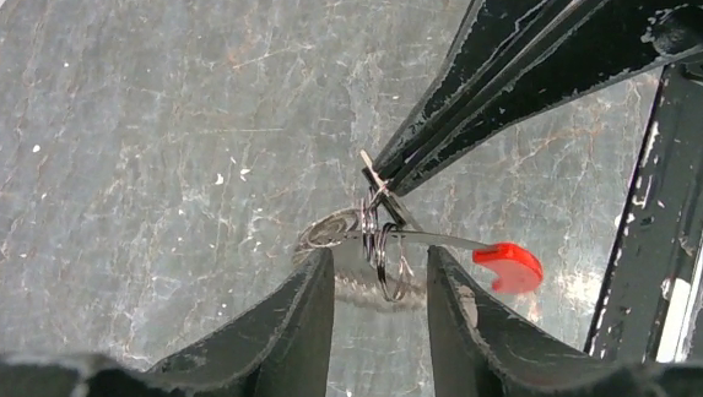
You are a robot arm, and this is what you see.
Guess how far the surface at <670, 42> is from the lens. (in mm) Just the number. 82
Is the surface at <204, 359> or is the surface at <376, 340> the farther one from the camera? surface at <376, 340>
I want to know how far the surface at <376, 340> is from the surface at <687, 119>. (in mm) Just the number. 333
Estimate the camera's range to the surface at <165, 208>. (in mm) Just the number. 505
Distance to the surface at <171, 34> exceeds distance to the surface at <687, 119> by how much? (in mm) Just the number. 123
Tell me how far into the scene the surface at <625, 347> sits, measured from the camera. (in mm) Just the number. 399
